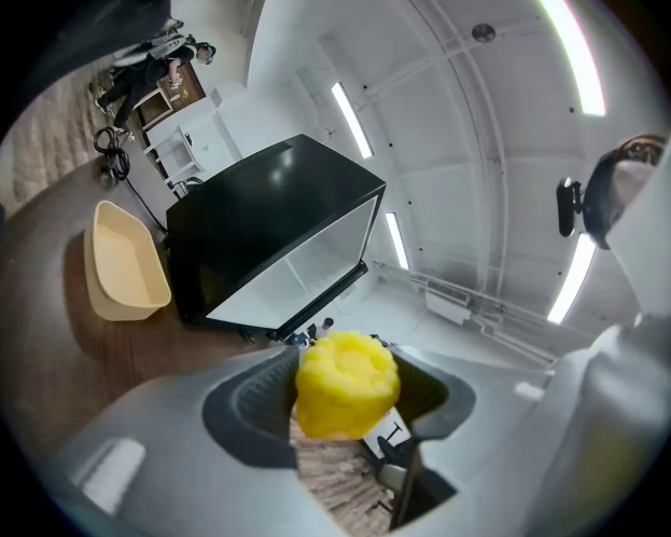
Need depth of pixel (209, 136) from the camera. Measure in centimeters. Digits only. 206.5
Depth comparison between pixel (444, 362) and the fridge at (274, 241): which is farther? fridge at (274, 241)
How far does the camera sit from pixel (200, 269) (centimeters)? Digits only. 24.6
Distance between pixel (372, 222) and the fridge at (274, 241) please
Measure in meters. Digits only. 0.284
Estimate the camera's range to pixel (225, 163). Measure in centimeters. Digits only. 244.6
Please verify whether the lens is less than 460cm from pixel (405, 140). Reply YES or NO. YES.
